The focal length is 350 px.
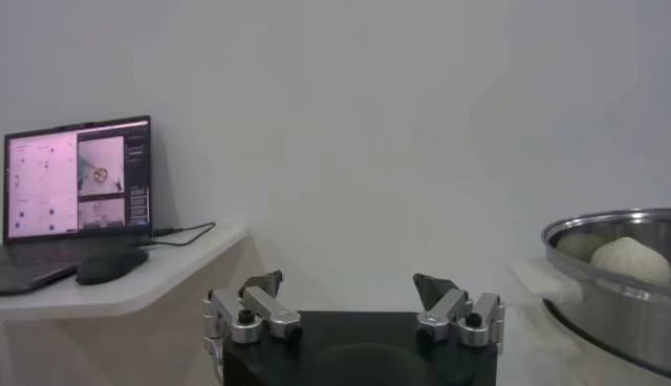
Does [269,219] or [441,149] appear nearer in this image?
[441,149]

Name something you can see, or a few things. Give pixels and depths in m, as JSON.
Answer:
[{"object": "laptop", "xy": [80, 178], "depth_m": 0.735}, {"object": "steamer", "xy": [613, 294], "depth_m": 0.290}]

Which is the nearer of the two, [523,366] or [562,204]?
[523,366]

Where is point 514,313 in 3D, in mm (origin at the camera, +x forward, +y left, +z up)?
(645, -334, -223)

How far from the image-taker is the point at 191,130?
2.396 feet

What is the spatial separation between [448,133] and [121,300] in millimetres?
578

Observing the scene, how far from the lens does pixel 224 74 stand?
2.309 ft

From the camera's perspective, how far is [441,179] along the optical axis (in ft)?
2.181

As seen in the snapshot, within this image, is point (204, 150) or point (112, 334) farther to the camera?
point (112, 334)

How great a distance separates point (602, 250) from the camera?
0.430 m

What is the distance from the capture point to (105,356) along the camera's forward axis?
2.760 ft

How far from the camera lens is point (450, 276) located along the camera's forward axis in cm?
68.6

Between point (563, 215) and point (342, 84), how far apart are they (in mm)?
486

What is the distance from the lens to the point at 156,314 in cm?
79.9

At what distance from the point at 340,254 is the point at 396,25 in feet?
1.495

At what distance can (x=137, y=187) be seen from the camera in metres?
0.709

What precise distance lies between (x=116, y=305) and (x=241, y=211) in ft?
1.168

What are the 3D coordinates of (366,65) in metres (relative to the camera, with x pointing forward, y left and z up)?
(0.658, -0.056, 0.246)
